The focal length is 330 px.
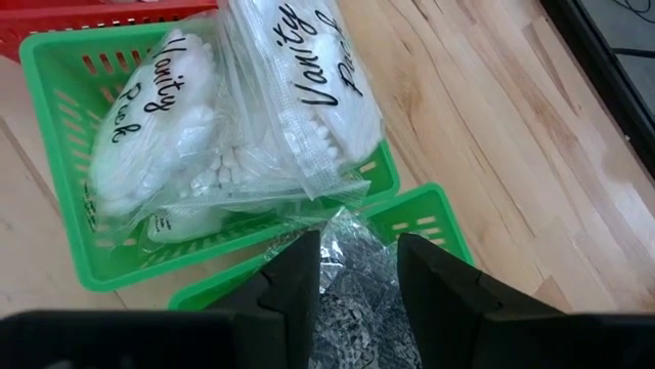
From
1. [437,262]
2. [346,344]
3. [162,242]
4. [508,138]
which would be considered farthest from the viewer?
[508,138]

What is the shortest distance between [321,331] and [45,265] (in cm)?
15.1

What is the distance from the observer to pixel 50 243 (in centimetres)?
17.5

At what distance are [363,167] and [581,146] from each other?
263mm

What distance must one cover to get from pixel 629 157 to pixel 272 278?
0.422 meters

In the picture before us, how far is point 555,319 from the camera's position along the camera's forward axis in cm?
4.2

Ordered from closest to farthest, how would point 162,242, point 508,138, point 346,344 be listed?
point 346,344, point 162,242, point 508,138

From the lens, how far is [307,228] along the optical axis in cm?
15.8

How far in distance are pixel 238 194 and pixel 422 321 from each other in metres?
0.097

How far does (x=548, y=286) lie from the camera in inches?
10.81

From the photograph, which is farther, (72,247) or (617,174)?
(617,174)

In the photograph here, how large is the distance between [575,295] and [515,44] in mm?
235

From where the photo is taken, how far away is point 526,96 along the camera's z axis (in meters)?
0.309

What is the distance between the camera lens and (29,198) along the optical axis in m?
0.176

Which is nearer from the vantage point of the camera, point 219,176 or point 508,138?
point 219,176

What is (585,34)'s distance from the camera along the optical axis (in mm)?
329

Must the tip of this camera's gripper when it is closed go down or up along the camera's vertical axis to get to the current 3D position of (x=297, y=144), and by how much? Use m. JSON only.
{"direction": "up", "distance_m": 0.033}

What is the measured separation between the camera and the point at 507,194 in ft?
0.917

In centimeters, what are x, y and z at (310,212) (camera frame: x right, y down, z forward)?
(-0.8, 1.3, 16.0)

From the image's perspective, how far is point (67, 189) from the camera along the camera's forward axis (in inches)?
5.28

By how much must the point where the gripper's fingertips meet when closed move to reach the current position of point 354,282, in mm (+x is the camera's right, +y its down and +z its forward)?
(2, 25, 41)

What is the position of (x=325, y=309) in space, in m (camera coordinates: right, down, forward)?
(-0.001, 0.053, 0.144)

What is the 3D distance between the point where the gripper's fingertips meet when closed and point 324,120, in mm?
46

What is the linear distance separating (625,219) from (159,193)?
15.91 inches

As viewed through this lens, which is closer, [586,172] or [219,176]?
[219,176]

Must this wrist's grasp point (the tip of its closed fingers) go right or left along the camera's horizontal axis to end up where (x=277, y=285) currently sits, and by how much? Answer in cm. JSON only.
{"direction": "left", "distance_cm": 2.1}

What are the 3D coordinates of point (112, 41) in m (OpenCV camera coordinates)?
(-0.099, -0.066, 0.151)
